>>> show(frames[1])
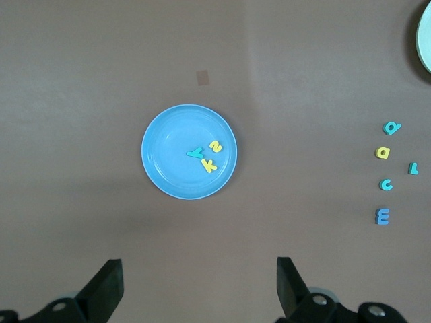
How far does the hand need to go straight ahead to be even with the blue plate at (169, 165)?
Roughly 40.1 cm.

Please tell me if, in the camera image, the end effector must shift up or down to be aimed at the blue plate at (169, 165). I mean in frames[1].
Up.

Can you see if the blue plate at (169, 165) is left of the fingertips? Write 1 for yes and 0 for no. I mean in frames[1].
1

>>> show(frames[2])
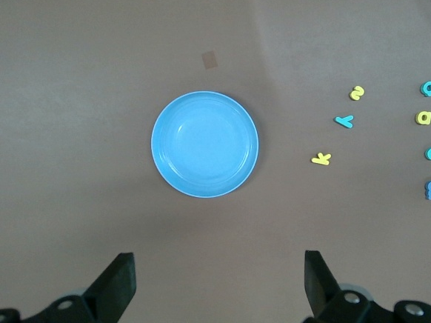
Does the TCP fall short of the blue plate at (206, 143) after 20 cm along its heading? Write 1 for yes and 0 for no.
1

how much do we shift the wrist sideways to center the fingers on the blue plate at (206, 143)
Left by 5.3 cm.

